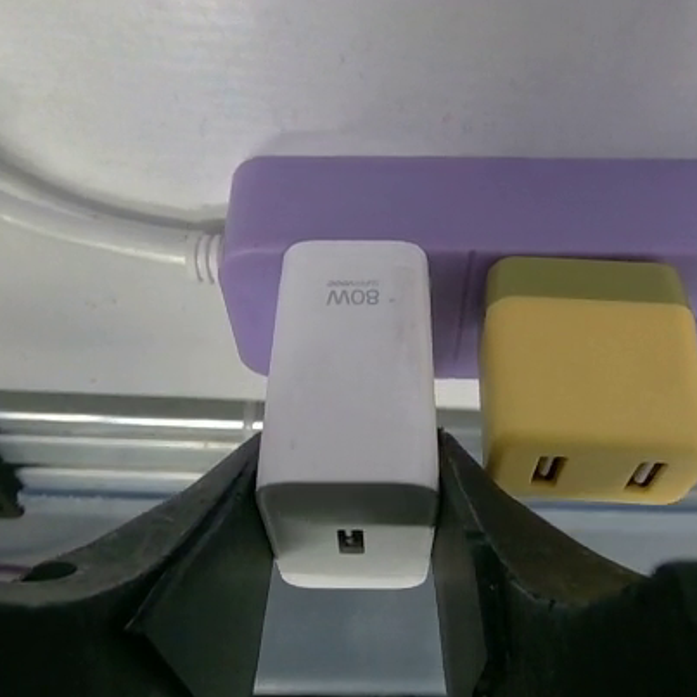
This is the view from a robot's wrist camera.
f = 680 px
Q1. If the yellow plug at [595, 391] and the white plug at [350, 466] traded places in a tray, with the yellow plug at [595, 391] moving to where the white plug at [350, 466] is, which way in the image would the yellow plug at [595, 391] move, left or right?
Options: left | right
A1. left

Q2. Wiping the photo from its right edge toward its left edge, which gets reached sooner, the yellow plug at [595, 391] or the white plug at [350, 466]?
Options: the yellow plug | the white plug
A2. the yellow plug

